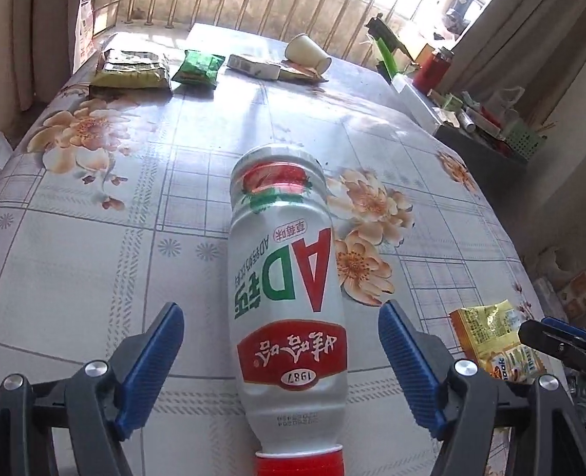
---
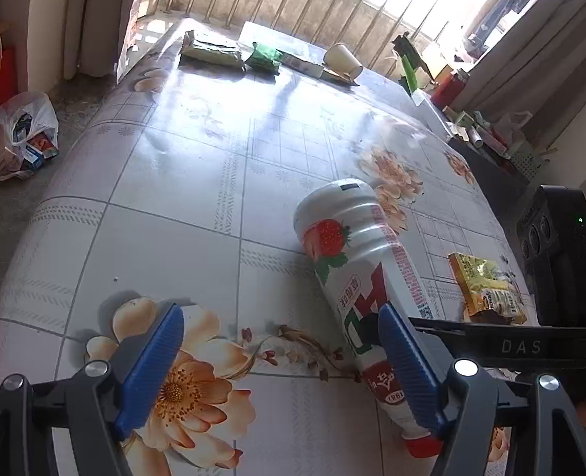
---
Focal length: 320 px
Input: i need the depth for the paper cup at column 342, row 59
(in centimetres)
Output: 67.6 centimetres.
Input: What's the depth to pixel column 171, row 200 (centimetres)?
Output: 22.0 centimetres.
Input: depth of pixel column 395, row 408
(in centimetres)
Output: 16.5 centimetres.
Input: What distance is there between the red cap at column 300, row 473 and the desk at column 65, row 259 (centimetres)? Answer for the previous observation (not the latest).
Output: 17.6 centimetres.
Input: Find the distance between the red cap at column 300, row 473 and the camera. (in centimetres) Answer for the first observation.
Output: 10.5 centimetres.
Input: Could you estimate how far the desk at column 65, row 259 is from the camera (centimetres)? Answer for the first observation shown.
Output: 15.9 centimetres.
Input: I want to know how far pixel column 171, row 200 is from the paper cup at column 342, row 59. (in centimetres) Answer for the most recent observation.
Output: 64.9 centimetres.
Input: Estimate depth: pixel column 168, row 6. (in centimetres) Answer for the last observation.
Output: 163.1 centimetres.
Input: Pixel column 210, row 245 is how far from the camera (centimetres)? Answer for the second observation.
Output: 21.4 centimetres.
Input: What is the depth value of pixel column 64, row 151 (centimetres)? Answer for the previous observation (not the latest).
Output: 20.6 centimetres.
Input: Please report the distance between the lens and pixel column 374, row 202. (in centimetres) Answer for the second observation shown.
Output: 21.8 centimetres.
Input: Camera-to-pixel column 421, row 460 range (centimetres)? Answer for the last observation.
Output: 17.6 centimetres.
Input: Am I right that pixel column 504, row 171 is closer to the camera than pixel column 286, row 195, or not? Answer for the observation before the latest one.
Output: No.
